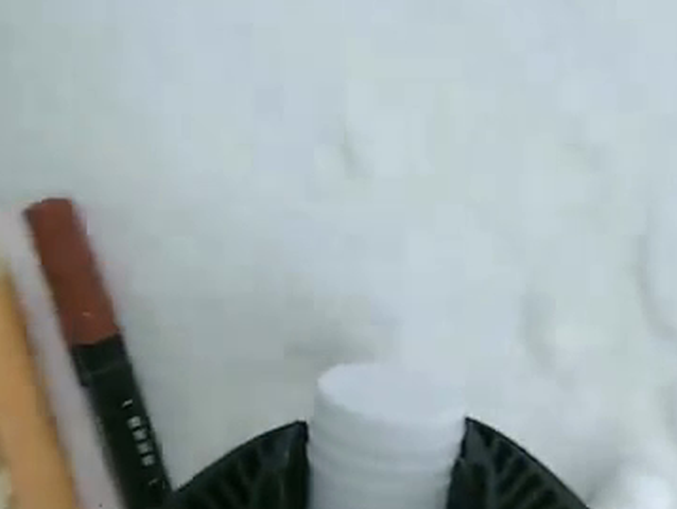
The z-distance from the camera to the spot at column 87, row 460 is 0.164m.
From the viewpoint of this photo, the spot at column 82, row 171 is 0.161m away.
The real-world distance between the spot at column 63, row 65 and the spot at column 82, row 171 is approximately 0.018m.
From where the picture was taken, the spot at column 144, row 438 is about 0.157m away.
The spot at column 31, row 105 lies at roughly 0.160m from the camera.
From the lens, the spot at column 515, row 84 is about 0.144m away.
